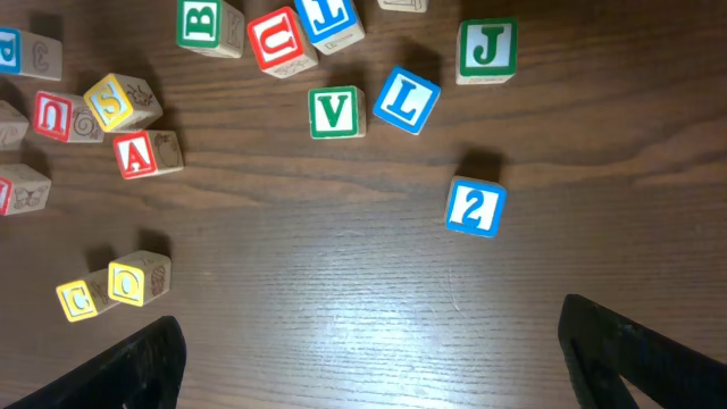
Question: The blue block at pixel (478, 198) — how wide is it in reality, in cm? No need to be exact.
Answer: It measures about 3 centimeters.

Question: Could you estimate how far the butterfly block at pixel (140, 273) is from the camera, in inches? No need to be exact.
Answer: 11 inches from the camera.

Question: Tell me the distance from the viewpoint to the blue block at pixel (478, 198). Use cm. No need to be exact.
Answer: Maybe 21 centimeters.

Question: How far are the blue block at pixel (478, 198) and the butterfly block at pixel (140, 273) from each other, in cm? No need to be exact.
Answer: 24 centimeters or so.

